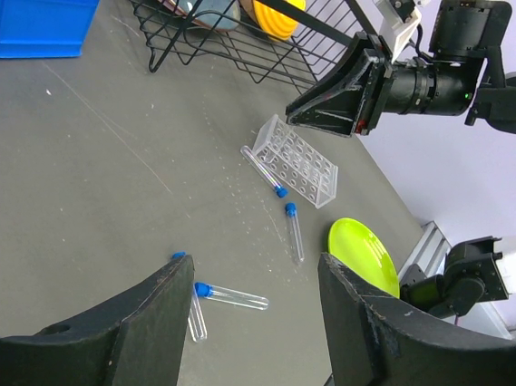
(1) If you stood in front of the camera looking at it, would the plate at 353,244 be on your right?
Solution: no
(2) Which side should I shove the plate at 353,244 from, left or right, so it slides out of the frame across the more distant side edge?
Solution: right
